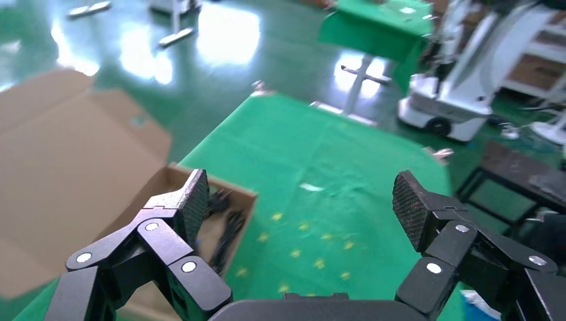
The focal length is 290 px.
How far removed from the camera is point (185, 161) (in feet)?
1.948

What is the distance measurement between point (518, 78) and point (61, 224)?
136.46 inches

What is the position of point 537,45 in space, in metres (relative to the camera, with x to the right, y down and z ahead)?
(2.172, -1.011, 2.464)

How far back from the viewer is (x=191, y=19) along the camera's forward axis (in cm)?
294.8

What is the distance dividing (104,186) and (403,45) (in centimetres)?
163.0

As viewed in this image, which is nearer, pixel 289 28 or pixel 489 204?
pixel 489 204

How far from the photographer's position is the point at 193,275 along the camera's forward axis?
0.276 ft

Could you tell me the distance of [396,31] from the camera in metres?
1.559

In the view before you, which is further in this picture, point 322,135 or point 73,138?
point 322,135

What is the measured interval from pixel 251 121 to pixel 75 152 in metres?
0.399

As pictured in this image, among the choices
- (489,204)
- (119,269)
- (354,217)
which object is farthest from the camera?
(489,204)

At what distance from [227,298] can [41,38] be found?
9.635 ft

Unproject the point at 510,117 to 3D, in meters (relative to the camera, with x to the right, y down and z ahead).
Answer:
(1.946, -0.401, 2.470)

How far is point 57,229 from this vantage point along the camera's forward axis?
1.221ft

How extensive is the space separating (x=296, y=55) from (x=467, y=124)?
152.1 cm

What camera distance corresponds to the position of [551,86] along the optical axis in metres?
2.605

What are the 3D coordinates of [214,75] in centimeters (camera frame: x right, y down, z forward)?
(-51.5, -65.7, 216.3)

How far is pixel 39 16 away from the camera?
2440 mm

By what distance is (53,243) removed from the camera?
36.4 cm

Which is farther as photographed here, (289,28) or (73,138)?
(289,28)

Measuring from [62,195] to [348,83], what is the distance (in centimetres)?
228.4

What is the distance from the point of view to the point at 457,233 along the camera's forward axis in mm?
101

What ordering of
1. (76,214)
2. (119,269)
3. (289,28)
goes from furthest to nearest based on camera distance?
(289,28)
(76,214)
(119,269)
